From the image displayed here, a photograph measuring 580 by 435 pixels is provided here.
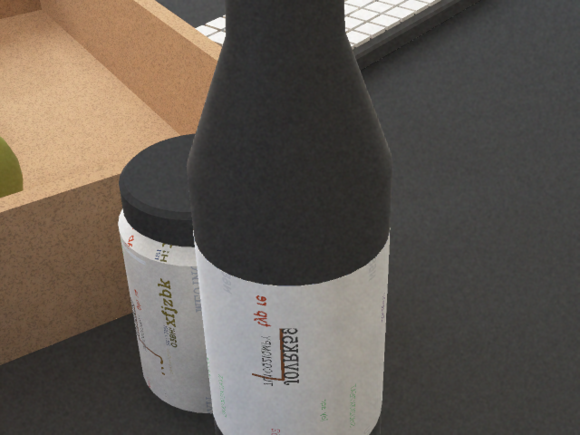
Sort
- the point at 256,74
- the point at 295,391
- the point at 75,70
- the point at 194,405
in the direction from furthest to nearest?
the point at 75,70 > the point at 194,405 > the point at 295,391 > the point at 256,74

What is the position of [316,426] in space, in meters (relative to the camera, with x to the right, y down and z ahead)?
(0.008, 0.066, 0.280)

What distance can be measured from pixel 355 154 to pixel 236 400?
0.094m

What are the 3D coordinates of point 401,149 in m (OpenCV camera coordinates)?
(0.067, -0.041, 0.532)

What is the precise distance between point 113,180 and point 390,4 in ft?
1.222

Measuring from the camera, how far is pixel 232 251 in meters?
0.246

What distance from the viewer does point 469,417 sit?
1.172 ft

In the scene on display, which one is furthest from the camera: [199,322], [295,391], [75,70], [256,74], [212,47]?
[75,70]

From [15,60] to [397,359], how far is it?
400mm

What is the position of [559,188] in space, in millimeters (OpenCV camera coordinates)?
(150, -16, 494)

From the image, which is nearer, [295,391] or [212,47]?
[295,391]

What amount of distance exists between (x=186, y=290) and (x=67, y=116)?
0.290 metres

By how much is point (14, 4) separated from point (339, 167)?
55.7 centimetres

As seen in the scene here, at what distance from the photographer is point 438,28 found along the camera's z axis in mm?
681

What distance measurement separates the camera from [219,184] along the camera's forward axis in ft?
0.783

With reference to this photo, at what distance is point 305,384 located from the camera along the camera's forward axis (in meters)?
0.269

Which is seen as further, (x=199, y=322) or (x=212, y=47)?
(x=212, y=47)

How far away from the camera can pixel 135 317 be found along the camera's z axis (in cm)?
35.0

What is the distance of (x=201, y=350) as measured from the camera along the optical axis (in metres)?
0.335

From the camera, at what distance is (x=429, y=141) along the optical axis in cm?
53.9

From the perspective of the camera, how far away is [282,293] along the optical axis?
0.248 meters

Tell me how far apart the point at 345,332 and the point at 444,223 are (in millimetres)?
218

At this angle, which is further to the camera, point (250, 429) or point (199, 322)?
point (199, 322)
